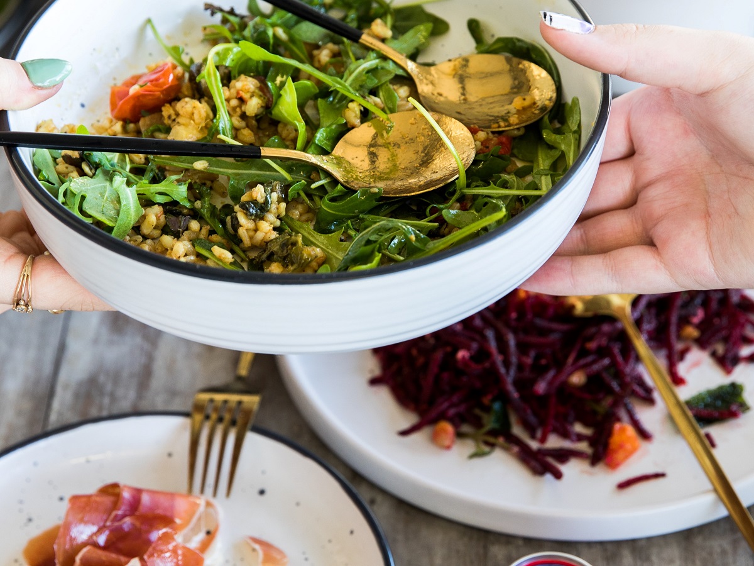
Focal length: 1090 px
(1) Looking at the picture, what's the actual width of the gold fork near 225,415? A rough figure will do.
Solution: 0.03 meters
(2) What is the maximum extent of the cherry tomato half? A rough figure will do.
Solution: 0.03 meters
(3) Please give distance of the gold fork near 225,415 from the cherry tomato half near 144,93. A rough figure will do.
Solution: 0.16 meters
